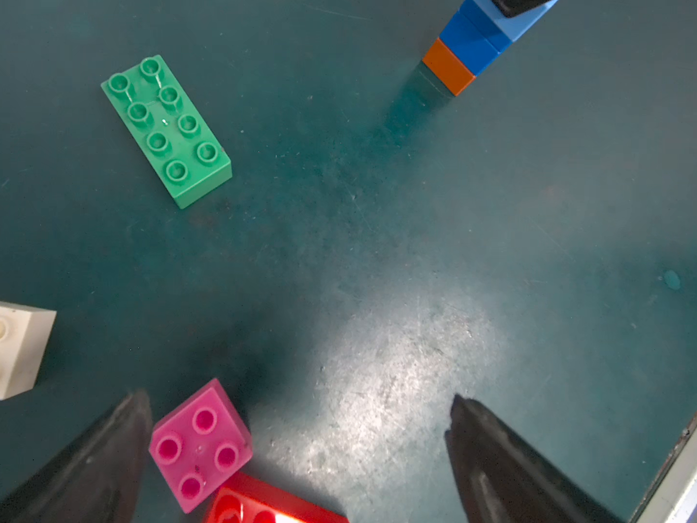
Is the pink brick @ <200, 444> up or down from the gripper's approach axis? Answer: down
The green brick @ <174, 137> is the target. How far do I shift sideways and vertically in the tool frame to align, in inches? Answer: 2.3 in to the left and 2.3 in up
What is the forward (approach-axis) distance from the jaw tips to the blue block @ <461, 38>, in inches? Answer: 5.6 in
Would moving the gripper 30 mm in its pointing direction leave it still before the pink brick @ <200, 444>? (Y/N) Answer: N
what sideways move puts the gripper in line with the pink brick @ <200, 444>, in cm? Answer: 4.1 cm to the left
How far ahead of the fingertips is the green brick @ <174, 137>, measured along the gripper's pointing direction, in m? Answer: 0.093 m
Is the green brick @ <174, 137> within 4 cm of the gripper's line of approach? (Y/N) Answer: N
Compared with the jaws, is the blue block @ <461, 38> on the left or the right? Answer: right
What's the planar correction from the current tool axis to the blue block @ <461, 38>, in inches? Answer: 3.5 in to the right and 3.9 in up
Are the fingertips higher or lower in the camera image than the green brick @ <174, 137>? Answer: lower
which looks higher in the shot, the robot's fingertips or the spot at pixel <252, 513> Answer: the robot's fingertips
